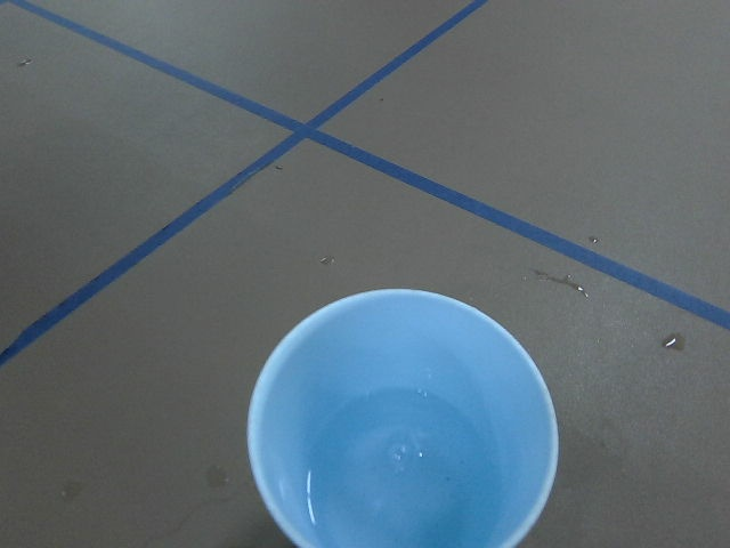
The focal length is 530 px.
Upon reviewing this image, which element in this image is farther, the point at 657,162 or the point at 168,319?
the point at 657,162

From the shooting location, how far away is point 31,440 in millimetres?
222

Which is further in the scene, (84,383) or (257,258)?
(257,258)

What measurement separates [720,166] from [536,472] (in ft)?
0.89

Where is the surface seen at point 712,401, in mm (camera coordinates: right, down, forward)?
(144, 54, 217)

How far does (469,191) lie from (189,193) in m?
0.17

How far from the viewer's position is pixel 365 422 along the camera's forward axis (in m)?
0.19

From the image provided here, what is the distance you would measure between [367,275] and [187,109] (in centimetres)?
20.4

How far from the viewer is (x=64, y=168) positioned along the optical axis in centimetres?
34.0

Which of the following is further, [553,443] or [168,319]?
[168,319]

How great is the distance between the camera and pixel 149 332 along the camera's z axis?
9.99 inches

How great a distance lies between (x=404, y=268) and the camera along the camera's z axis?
0.888 ft

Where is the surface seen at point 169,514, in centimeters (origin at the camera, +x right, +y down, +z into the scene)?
(-7.4, 9.2, 20.0)

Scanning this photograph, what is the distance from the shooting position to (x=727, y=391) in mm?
220

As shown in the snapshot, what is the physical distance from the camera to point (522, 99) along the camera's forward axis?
361 mm

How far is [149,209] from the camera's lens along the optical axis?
0.31 m

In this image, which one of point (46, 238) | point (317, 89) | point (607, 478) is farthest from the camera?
point (317, 89)

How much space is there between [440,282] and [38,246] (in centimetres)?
22.5

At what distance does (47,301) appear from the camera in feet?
0.89

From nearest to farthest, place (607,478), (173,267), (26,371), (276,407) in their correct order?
(276,407) → (607,478) → (26,371) → (173,267)

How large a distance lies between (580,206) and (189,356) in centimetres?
22.0

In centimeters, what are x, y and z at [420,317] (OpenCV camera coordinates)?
(1.6, 1.4, 15.7)

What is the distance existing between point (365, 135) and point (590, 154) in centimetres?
14.0
